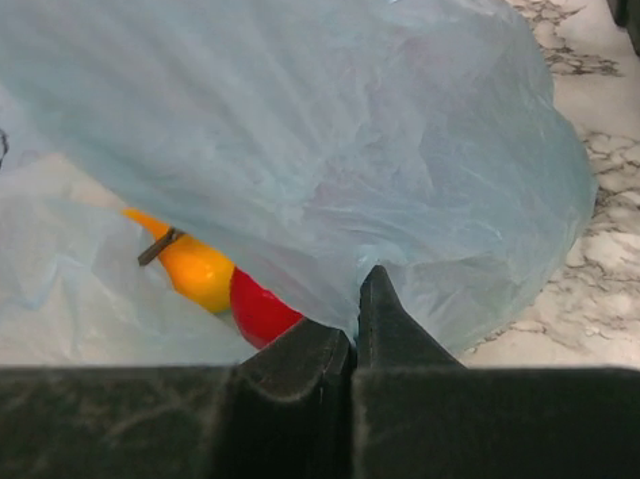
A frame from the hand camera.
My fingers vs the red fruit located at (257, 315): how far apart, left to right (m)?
0.061 meters to the left, approximately.
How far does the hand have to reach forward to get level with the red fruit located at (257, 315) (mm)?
About 56 millimeters, forward only.
